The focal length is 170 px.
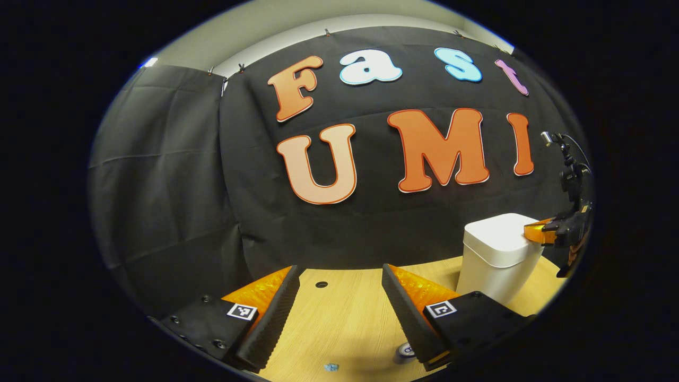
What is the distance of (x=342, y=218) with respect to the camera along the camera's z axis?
643 mm

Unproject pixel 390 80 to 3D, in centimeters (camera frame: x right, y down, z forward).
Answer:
(18.3, -47.4, 46.4)

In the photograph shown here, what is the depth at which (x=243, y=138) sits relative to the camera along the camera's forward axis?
0.665 meters

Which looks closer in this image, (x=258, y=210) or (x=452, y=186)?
(x=452, y=186)

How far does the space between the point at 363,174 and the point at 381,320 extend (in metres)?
0.536

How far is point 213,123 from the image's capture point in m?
0.635

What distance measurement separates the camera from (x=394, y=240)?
0.609m

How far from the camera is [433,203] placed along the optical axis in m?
0.544

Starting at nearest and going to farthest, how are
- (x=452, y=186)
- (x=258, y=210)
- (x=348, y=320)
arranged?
(x=348, y=320) → (x=452, y=186) → (x=258, y=210)

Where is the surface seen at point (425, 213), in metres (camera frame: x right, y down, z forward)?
(0.311, 0.073, 0.558)

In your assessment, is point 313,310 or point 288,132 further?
point 288,132

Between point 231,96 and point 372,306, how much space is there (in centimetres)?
126.1

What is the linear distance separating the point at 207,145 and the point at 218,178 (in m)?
0.201

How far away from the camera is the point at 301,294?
53.3 centimetres

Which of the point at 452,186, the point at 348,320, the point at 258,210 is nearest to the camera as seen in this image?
the point at 348,320

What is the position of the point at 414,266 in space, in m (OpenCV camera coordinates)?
(0.300, 0.328, 0.586)

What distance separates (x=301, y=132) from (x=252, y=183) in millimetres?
336

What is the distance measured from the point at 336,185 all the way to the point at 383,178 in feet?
0.563

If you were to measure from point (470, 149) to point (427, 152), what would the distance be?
17.4 centimetres

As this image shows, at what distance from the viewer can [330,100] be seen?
0.545 meters

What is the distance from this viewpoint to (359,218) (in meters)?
0.624

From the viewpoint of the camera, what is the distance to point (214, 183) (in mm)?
617

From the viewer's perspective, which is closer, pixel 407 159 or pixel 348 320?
pixel 348 320
